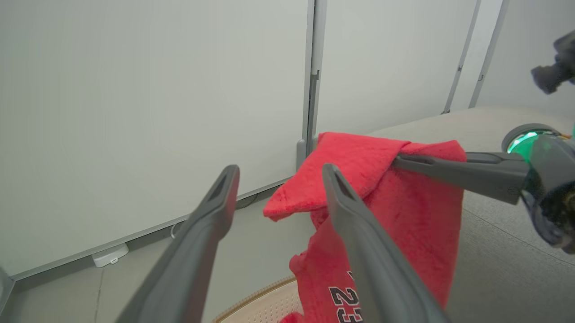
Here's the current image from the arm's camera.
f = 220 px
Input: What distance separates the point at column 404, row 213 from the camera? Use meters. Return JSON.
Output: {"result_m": 0.179}
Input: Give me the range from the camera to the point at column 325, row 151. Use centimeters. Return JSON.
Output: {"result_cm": 19.8}
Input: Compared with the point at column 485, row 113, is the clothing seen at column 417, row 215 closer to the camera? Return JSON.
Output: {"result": true}
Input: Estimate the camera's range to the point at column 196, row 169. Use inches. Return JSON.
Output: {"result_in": 26.9}
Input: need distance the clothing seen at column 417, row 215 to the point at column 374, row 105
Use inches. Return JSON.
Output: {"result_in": 37.6}
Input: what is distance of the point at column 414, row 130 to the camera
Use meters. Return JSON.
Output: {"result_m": 0.628}
